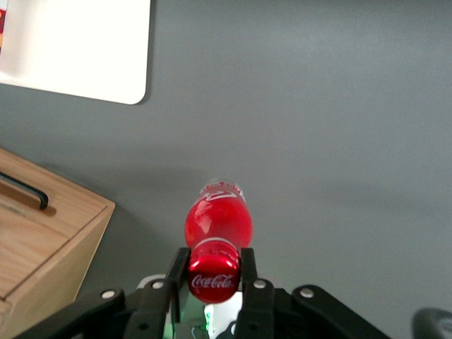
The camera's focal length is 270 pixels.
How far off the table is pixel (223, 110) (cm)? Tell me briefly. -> Measured up from the table, pixel (223, 110) is at 0.0 cm.
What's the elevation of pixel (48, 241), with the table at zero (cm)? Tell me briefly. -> Measured up from the table, pixel (48, 241) is at 20.4 cm.
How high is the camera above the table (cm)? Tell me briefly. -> The camera is 58.6 cm above the table.
